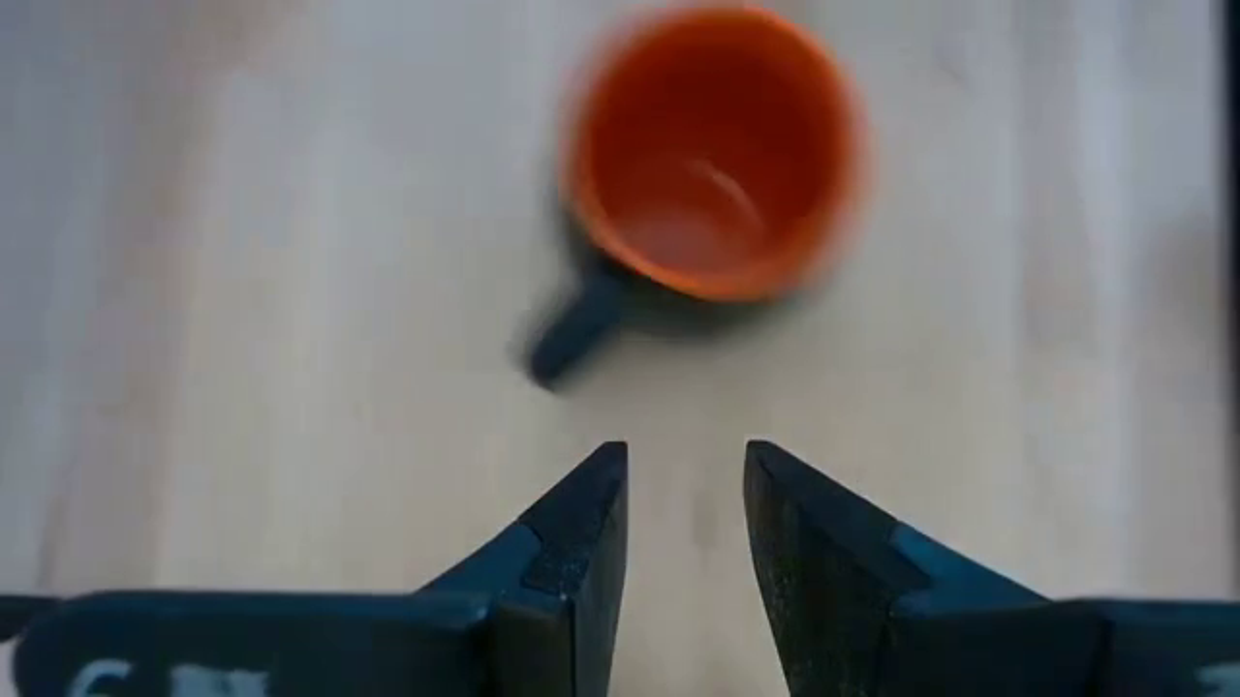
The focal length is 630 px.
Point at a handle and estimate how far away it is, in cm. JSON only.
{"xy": [588, 320], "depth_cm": 28.2}
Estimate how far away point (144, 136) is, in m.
0.290
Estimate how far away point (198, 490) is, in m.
0.277
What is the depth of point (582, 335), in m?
0.282
